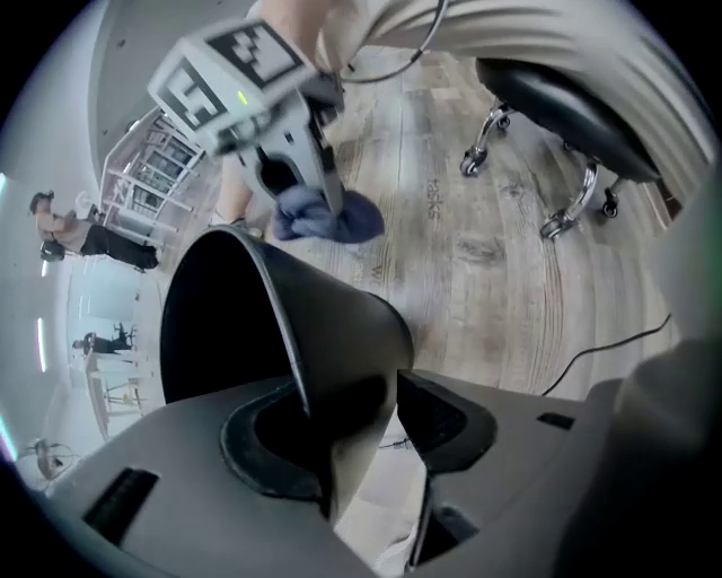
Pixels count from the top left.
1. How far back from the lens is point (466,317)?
Around 9.5 in.
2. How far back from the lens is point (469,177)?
Around 11.0 in.
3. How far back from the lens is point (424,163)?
Around 12.7 in.
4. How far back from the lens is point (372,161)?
Around 14.7 in.
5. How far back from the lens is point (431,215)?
Around 11.6 in.
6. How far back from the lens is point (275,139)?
Around 4.0 in.
